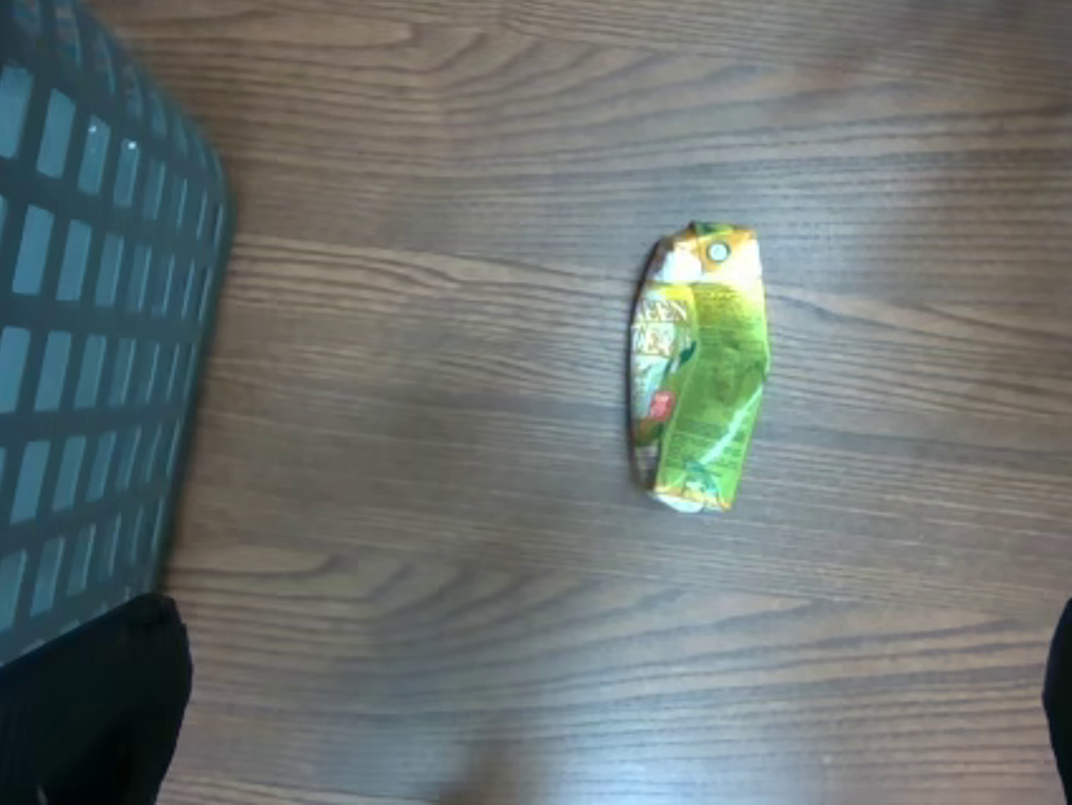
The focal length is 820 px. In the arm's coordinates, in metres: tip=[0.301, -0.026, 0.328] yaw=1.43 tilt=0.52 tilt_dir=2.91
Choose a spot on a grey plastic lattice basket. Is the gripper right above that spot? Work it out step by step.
Grey plastic lattice basket: pixel (13, 208)
Going straight down, the gripper lands at: (566, 457)
Gap right in the image ≈ -0.159 m
Gap up in the image ≈ 0.082 m
Image right, in the arm's axes = (cos(yaw), sin(yaw)) = (cos(1.43), sin(1.43)) = (0.140, 0.990)
Image up, in the arm's axes = (-sin(yaw), cos(yaw)) = (-0.990, 0.140)
Move = gap right × image right + gap up × image up = -0.159 × (0.140, 0.990) + 0.082 × (-0.990, 0.140) = (-0.103, -0.146) m
New position = tip + move = (0.301, -0.026) + (-0.103, -0.146) = (0.198, -0.172) m
Length of the move = √((-0.103)² + (-0.146)²) = 0.179 m
Lined up (within 0.02 m)? 0.179 ≥ 0.02, so no
